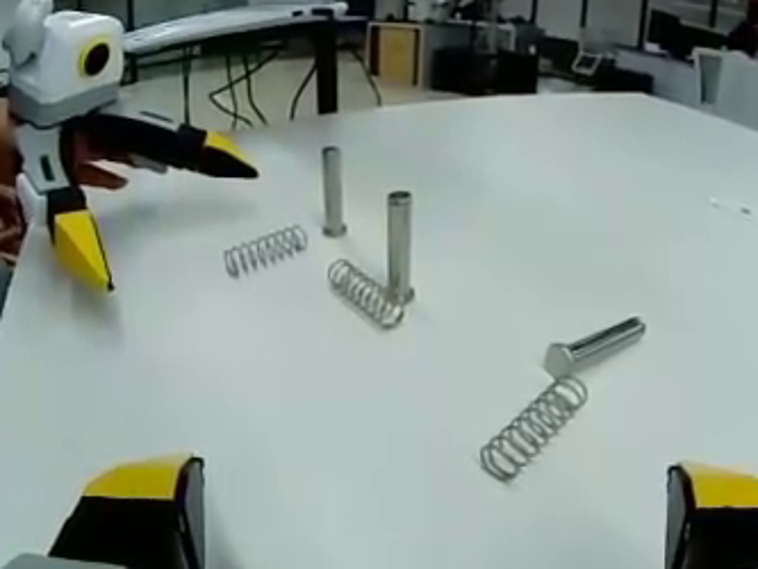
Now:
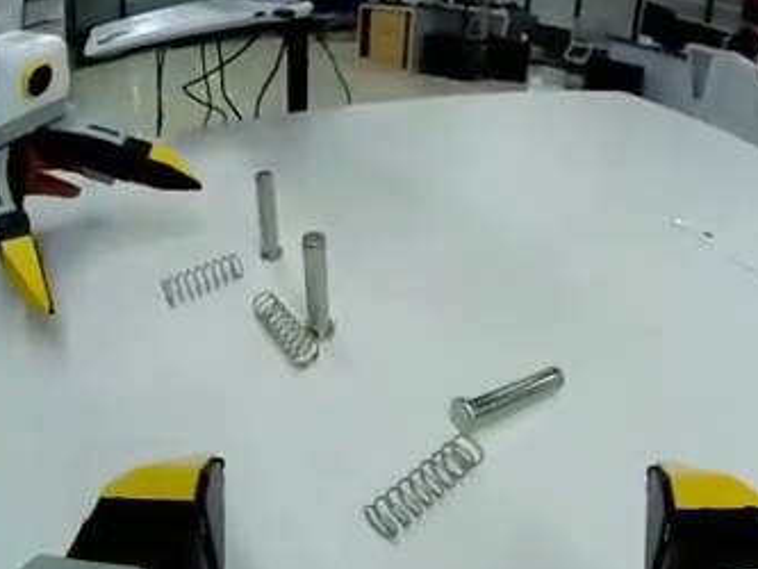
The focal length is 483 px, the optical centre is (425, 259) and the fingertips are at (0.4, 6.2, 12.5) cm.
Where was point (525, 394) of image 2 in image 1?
[616, 341]
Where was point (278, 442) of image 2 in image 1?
[365, 402]
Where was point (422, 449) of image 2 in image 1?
[522, 397]
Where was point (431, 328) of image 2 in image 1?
[509, 291]
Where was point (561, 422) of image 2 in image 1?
[644, 373]
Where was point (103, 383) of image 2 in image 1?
[164, 358]
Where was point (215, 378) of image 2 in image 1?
[293, 343]
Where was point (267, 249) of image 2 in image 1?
[330, 225]
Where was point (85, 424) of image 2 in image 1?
[148, 396]
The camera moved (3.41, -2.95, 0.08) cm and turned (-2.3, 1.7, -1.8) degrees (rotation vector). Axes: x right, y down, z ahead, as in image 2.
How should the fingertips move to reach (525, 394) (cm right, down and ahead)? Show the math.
Same point in image 1: (616, 341)
Lens distortion: too large to triangulate
Depth ~ 21.8 cm
Right of the camera ~ 4.7 cm
Down from the camera ~ 6.3 cm
From the fingertips = (right, down, depth) - fingertips = (4.7, 6.3, 21.8) - (0.4, 6.2, 12.5) = (4.3, 0.1, 9.3) cm
Between the fingers? no
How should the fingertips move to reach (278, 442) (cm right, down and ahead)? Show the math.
Same point in image 1: (365, 402)
Lens distortion: too large to triangulate
Depth ~ 18.9 cm
Right of the camera ~ -6.3 cm
Down from the camera ~ 7.8 cm
From the fingertips = (right, down, depth) - fingertips = (-6.3, 7.8, 18.9) - (0.4, 6.2, 12.5) = (-6.7, 1.6, 6.4) cm
Between the fingers? no
